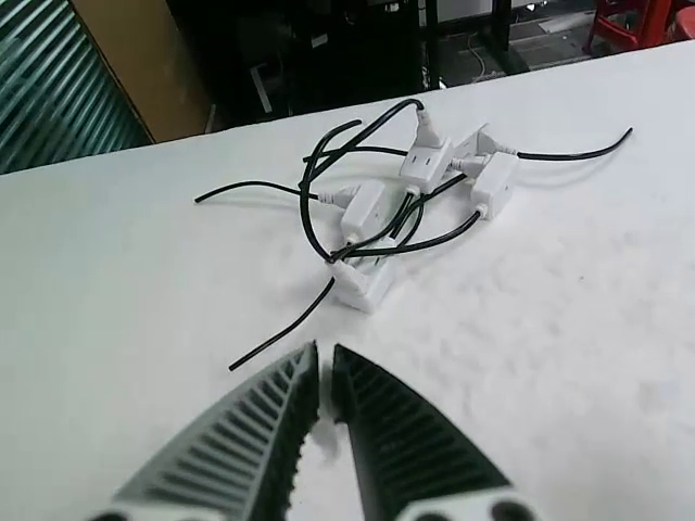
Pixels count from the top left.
**Question:** How far does the spot at pixel (122, 389) lie from the point of view of this shot?
A. 7.5 in
B. 22.6 in
C. 13.1 in
D. 4.3 in
**Answer:** C. 13.1 in

**Question:** whats closer to the camera the spot at pixel (268, 330) or the spot at pixel (243, 36)
A. the spot at pixel (268, 330)
B. the spot at pixel (243, 36)
**Answer:** A. the spot at pixel (268, 330)

**Question:** is the spot at pixel (19, 242) more distant from the lens than the spot at pixel (192, 504)
A. Yes
B. No
**Answer:** A. Yes

